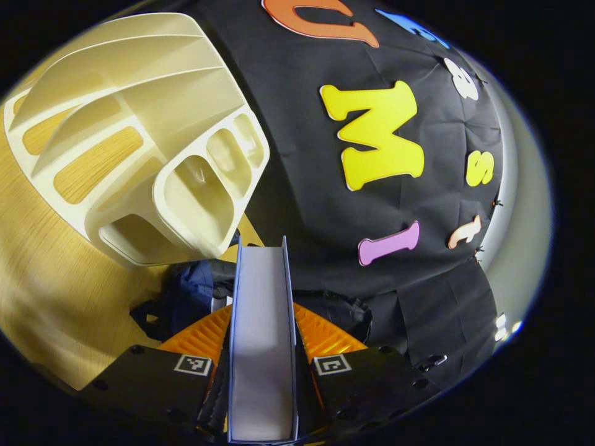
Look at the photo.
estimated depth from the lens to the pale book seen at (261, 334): 3.6 inches
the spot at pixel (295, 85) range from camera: 14.5 inches
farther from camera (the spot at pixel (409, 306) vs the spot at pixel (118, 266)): the spot at pixel (409, 306)
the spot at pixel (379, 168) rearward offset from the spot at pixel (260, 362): 19.0 inches
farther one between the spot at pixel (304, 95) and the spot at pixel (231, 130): the spot at pixel (304, 95)
